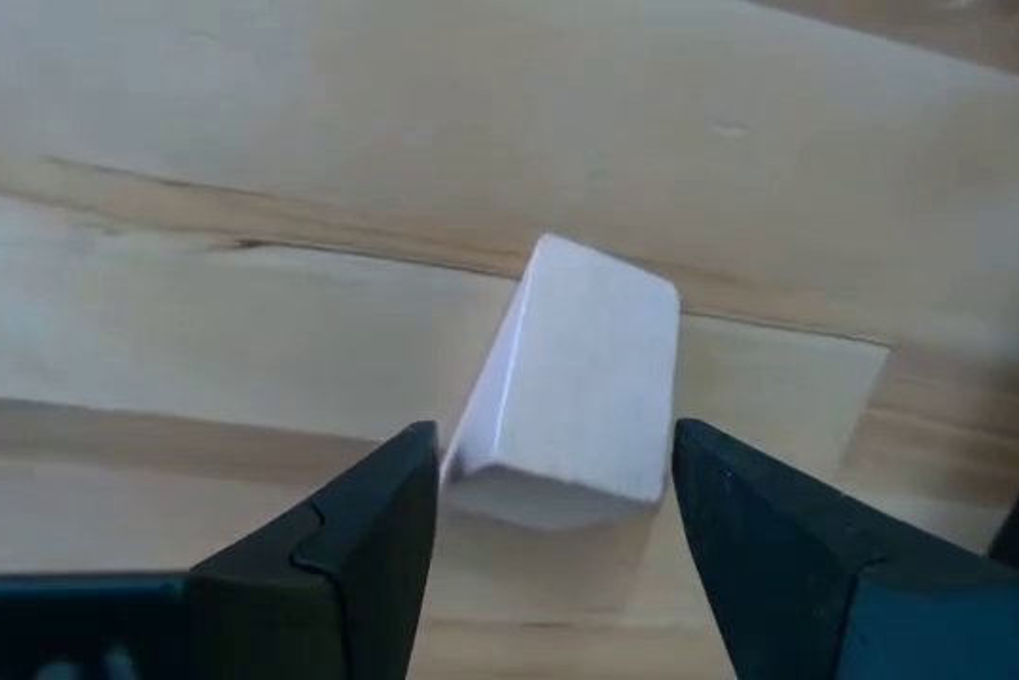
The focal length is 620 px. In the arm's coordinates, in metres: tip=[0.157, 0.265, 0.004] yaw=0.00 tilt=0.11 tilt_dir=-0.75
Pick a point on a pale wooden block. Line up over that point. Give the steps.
Pale wooden block: at (572, 377)
Spot straight below the gripper: (561, 445)
Offset right in the picture ≈ 0.000 m
Offset up in the picture ≈ 0.016 m
Picture right, in the arm's axes = (cos(yaw), sin(yaw)) = (cos(0.00), sin(0.00)) = (1.000, 0.000)
Picture up, in the arm's axes = (-sin(yaw), cos(yaw)) = (0.000, 1.000)
Move = offset right · picture right + offset up · picture up = 0.000 · (1.000, 0.000) + 0.016 · (0.000, 1.000) = (0.000, 0.016) m
Goal = tip + move = (0.157, 0.265) + (0.000, 0.016) = (0.157, 0.281) m
Distance to move = √(0.000² + 0.016²) = 0.016 m
Lined up already (within 0.02 m)? 0.016 < 0.02, so yes
